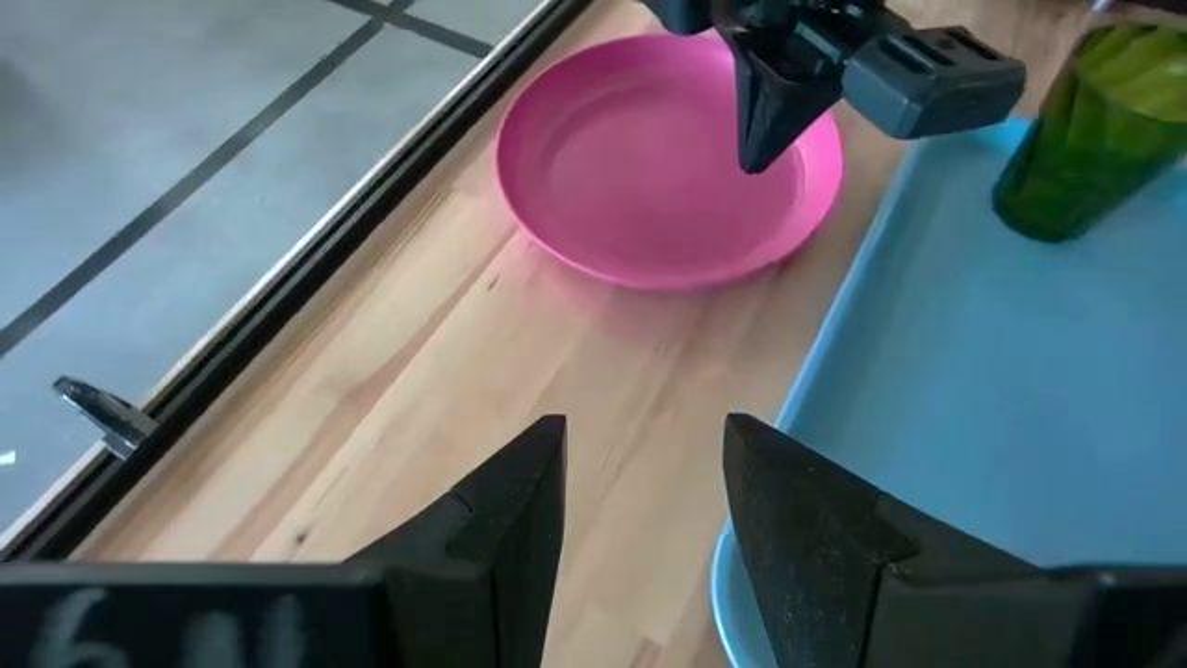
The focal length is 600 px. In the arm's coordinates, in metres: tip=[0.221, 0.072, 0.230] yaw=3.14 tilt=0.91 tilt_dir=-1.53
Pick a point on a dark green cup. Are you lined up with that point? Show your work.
Dark green cup: at (1106, 138)
Where the gripper would land, going straight down: (643, 618)
Offset right in the picture ≈ 0.275 m
Offset up in the picture ≈ 0.237 m
Picture right, in the arm's axes = (cos(yaw), sin(yaw)) = (cos(3.14), sin(3.14)) = (-1.000, 0.002)
Picture up, in the arm's axes = (-sin(yaw), cos(yaw)) = (-0.002, -1.000)
Move = offset right * picture right + offset up * picture up = 0.275 * (-1.000, 0.002) + 0.237 * (-0.002, -1.000) = (-0.275, -0.236) m
New position = tip + move = (0.221, 0.072) + (-0.275, -0.236) = (-0.054, -0.164) m
Length of the move = sqrt((-0.275)^2 + (-0.236)^2) = 0.362 m
Lined up (within 0.02 m)? 0.362 >= 0.02, so no
